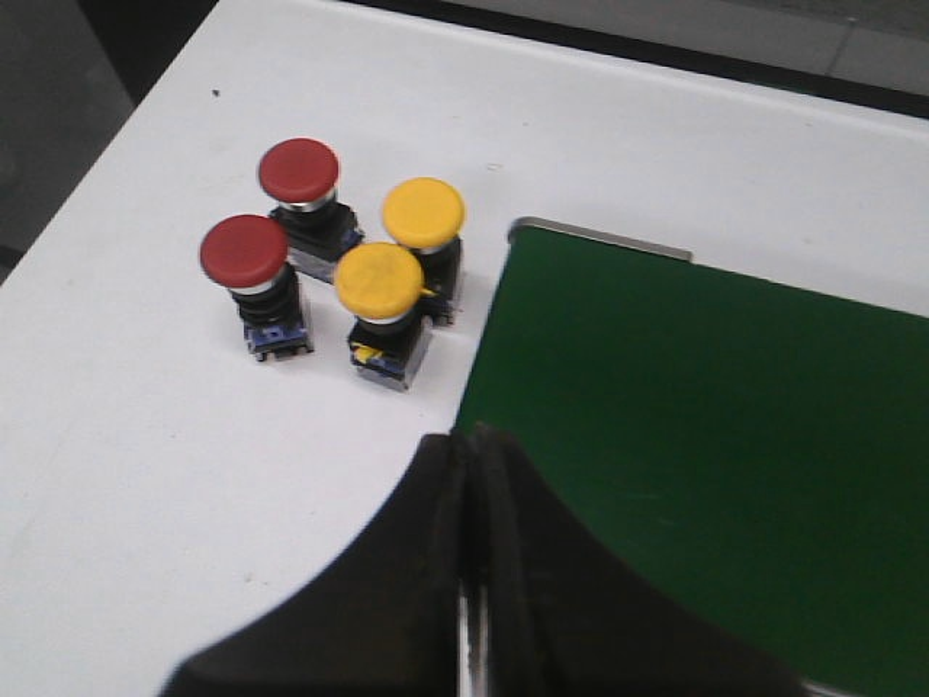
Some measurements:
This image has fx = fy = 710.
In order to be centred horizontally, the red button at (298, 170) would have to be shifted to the right.
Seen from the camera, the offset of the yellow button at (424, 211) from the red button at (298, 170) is 5.9 centimeters right, 2.1 centimeters down and 1.3 centimeters back.
